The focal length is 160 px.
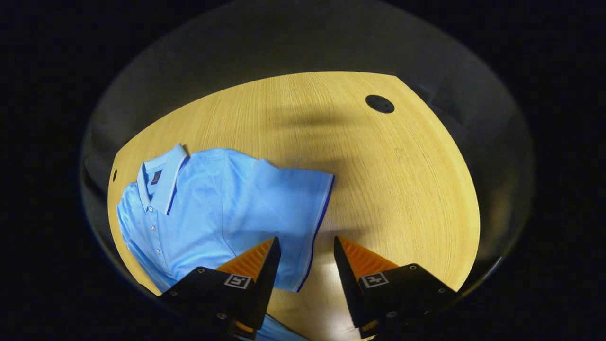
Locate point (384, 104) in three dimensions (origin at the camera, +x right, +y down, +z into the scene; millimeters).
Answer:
(137, -136, 210)

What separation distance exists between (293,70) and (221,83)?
0.156 metres

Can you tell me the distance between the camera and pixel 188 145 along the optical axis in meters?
0.205

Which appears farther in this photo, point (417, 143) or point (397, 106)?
point (397, 106)

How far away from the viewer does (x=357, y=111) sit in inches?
7.99

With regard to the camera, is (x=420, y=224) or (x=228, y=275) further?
(x=420, y=224)

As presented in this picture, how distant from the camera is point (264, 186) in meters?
0.169

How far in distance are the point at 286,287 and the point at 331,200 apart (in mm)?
122

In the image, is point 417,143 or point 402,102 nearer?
point 417,143

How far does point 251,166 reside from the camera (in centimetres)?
17.9

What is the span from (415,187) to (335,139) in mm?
124

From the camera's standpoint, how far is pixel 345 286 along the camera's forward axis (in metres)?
0.079

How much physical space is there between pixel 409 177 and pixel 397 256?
4.30 inches

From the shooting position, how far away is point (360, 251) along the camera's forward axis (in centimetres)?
10.6

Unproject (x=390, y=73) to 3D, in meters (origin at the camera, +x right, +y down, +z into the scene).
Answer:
(0.214, -0.282, 0.249)

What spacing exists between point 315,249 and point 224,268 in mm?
92

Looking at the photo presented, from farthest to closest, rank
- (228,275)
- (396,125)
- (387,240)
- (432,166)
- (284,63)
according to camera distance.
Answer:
(284,63), (396,125), (432,166), (387,240), (228,275)

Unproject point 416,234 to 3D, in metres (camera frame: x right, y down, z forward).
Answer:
(0.132, 0.080, 0.129)

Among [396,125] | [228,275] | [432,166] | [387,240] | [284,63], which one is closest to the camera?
[228,275]

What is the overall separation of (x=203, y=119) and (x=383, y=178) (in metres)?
0.314

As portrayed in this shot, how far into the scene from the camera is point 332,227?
5.71 inches

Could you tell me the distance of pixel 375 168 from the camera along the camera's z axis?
0.165 m

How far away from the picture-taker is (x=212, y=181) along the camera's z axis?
17.7cm
